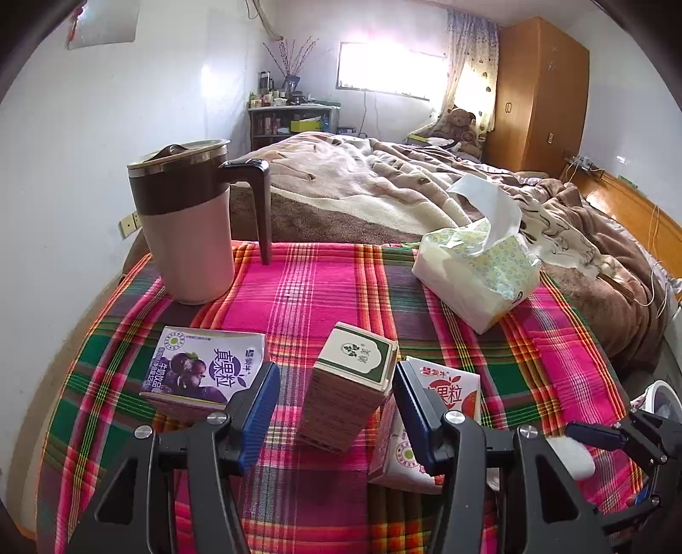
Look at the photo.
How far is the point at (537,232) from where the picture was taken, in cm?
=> 58.3
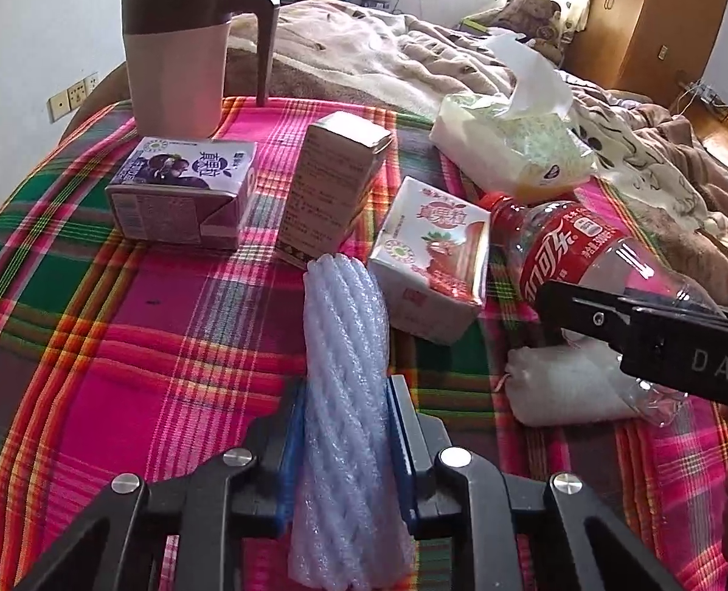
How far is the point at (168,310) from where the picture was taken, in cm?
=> 15.2
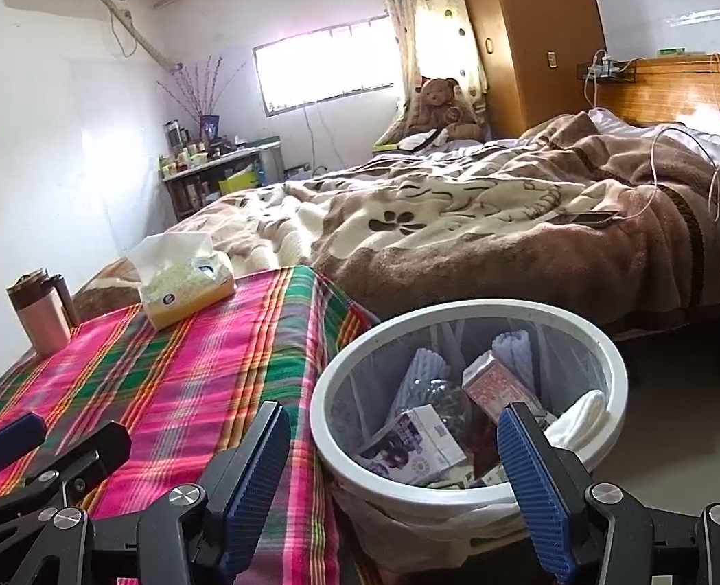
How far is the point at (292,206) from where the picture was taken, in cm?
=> 122.0
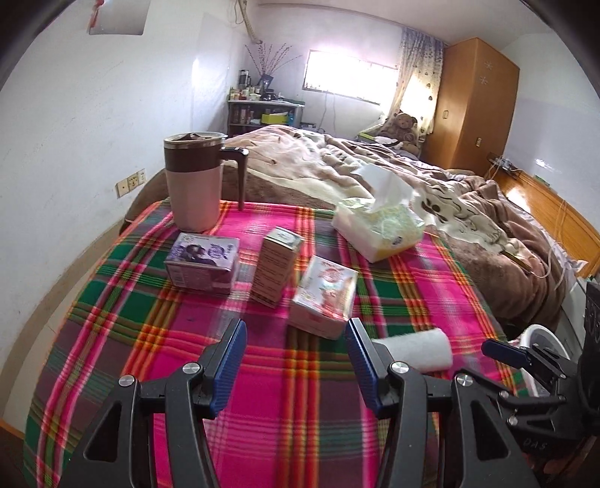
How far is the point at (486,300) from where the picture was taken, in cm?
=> 50.0
